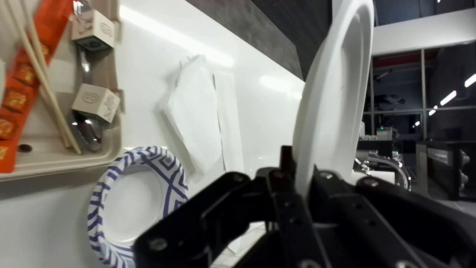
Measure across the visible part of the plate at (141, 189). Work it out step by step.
Real size: about 14.2 cm
Opposite edges: (94, 251), (171, 153)
Size in the image = sqrt((171 - 94)^2 + (251 - 153)^2) = 125 px
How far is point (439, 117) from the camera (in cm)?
472.7
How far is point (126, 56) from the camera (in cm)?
36.5
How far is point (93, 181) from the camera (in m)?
0.318
